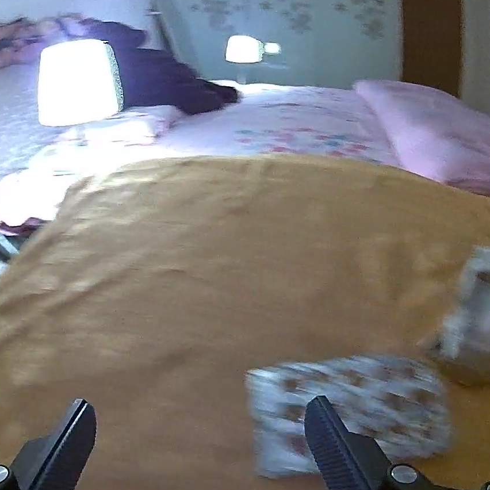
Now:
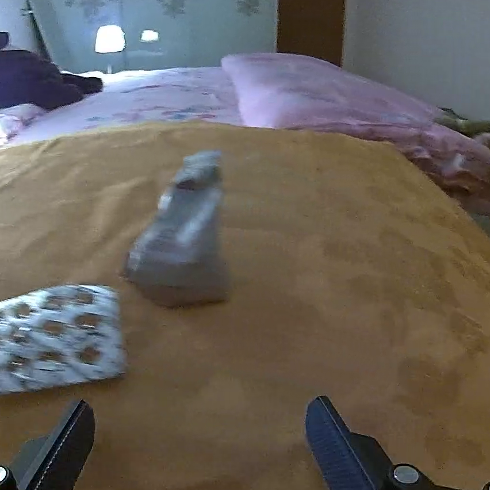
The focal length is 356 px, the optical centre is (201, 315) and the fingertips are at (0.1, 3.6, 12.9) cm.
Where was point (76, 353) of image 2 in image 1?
[420, 429]
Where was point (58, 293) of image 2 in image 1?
[386, 363]
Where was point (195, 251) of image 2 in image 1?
out of view
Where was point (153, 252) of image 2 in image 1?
[467, 339]
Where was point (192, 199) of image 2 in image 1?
[486, 290]
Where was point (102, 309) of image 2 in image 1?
[431, 386]
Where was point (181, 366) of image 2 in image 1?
[485, 442]
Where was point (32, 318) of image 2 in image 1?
[368, 388]
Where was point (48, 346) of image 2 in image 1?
[393, 420]
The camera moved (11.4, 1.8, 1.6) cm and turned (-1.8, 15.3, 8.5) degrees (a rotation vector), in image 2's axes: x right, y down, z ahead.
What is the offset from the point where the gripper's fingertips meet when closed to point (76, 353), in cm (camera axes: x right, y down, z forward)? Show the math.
In image 1: (420, 429)
Lens distortion: too large to triangulate
Estimated depth ≈ 13.5 cm
Right of the camera ≈ -5.0 cm
Down from the camera ≈ 1.5 cm
Offset = (right, down, depth) − fingertips = (-5.0, 1.5, 13.5) − (0.1, 3.6, 12.9) = (-5.1, -2.1, 0.6) cm
If I closed now, would that point be between the fingertips? no
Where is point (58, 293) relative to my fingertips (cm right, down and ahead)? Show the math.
In image 1: (386, 363)
Lens distortion: too large to triangulate
Estimated depth ≈ 15.6 cm
Right of the camera ≈ -6.7 cm
Down from the camera ≈ -1.1 cm
Offset = (right, down, depth) − fingertips = (-6.7, -1.1, 15.6) − (0.1, 3.6, 12.9) = (-6.8, -4.7, 2.7) cm
If I closed now, would that point be between the fingertips? no
